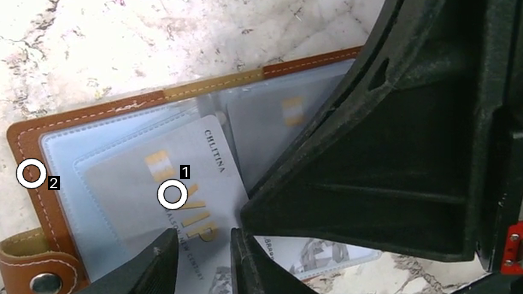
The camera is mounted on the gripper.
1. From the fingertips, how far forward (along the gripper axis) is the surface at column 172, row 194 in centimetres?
1.2 centimeters
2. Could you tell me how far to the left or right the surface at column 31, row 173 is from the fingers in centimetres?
left 6.4 centimeters
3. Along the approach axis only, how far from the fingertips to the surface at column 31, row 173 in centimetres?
1.2 centimeters
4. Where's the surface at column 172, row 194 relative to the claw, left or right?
left
